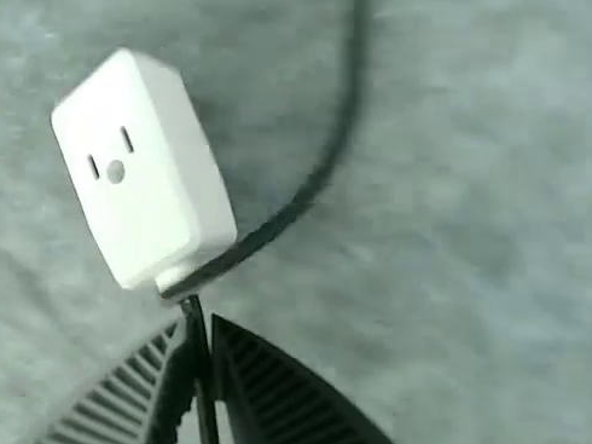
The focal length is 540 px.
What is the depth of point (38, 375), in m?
0.16
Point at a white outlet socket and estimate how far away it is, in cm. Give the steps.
Pixel: (143, 171)
Opposite edges: (79, 196), (208, 142)
Span in pixels = √((208 - 79)² + (196 - 142)²) = 140 px
Actual span ≈ 3.4 cm
Depth = focal length × actual span / span in pixels = 540 × 3.4 / 140 = 13.1 cm
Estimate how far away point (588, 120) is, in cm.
14.6
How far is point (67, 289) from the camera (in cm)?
15.6
